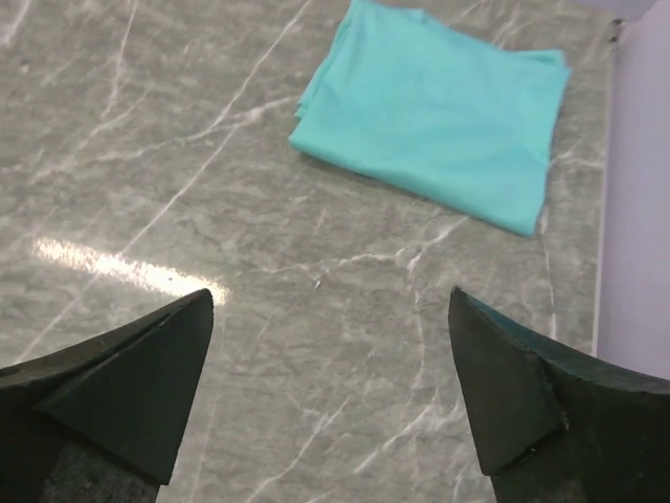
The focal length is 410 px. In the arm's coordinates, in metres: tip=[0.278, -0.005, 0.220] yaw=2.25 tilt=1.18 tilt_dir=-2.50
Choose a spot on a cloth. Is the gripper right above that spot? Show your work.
Cloth: at (415, 105)
Spot straight below the gripper: (318, 343)
Gap right in the image ≈ 0.090 m
Gap up in the image ≈ 0.227 m
Image right, in the arm's axes = (cos(yaw), sin(yaw)) = (cos(2.25), sin(2.25)) = (-0.628, 0.778)
Image up, in the arm's axes = (-sin(yaw), cos(yaw)) = (-0.778, -0.628)
Move = gap right * image right + gap up * image up = 0.090 * (-0.628, 0.778) + 0.227 * (-0.778, -0.628) = (-0.233, -0.073) m
Goal = tip + move = (0.278, -0.005) + (-0.233, -0.073) = (0.045, -0.078) m
Length of the move = sqrt((-0.233)^2 + (-0.073)^2) = 0.244 m
Lined up (within 0.02 m)? 0.244 >= 0.02, so no
